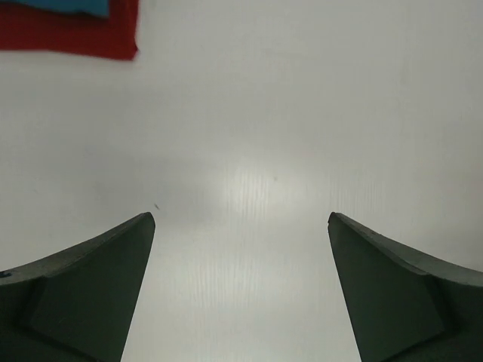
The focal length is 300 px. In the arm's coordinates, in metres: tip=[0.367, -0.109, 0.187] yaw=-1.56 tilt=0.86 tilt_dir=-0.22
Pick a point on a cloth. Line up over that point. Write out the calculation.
Cloth: pixel (27, 28)
Where the gripper would land: (195, 193)
Error right in the image ≈ -0.143 m
Error up in the image ≈ 0.146 m
Image right, in the arm's axes = (cos(yaw), sin(yaw)) = (cos(-1.56), sin(-1.56)) = (0.011, -1.000)
Image up, in the arm's axes = (-sin(yaw), cos(yaw)) = (1.000, 0.011)
Move = error right * image right + error up * image up = -0.143 * (0.011, -1.000) + 0.146 * (1.000, 0.011) = (0.144, 0.145) m
Goal = tip + move = (0.367, -0.109) + (0.144, 0.145) = (0.511, 0.036) m
Distance to move = sqrt(0.144^2 + 0.145^2) = 0.204 m
Already lined up (within 0.02 m)? 0.204 >= 0.02, so no
